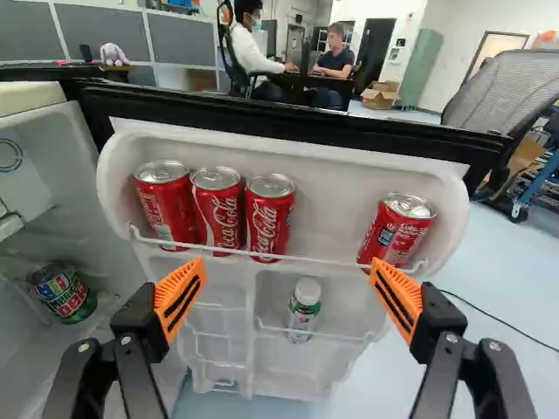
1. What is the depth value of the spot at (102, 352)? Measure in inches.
4.0 inches, roughly.
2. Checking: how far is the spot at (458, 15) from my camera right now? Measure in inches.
Maybe 193.6 inches.
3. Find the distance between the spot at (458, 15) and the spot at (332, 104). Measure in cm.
About 569.9 centimeters.
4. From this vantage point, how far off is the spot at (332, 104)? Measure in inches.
It's 98.9 inches away.
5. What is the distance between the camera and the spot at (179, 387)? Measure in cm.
The depth is 60.8 centimeters.
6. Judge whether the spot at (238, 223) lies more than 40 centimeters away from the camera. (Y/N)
N.
